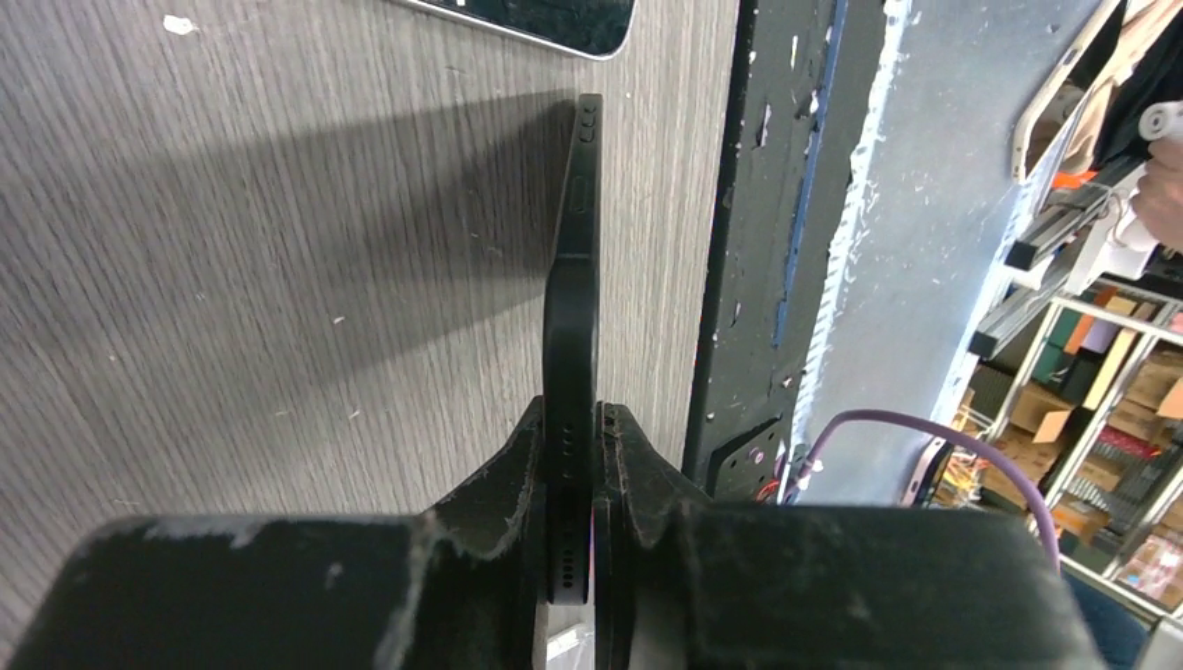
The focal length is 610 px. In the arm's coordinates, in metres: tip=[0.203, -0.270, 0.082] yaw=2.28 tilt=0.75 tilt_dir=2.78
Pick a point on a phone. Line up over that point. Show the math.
Phone: at (553, 28)
Going straight down, the gripper lands at: (439, 302)
Error right in the picture ≈ 0.043 m
Error up in the picture ≈ 0.081 m
Picture right, in the arm's axes = (cos(yaw), sin(yaw)) = (cos(2.28), sin(2.28)) = (-0.651, 0.759)
Picture up, in the arm's axes = (-sin(yaw), cos(yaw)) = (-0.759, -0.651)
Move = error right × picture right + error up × picture up = 0.043 × (-0.651, 0.759) + 0.081 × (-0.759, -0.651) = (-0.089, -0.020) m
Goal = tip + move = (0.203, -0.270) + (-0.089, -0.020) = (0.114, -0.290) m
Distance to move = √((-0.089)² + (-0.020)²) = 0.091 m
Lined up already (within 0.02 m)? 0.091 ≥ 0.02, so no
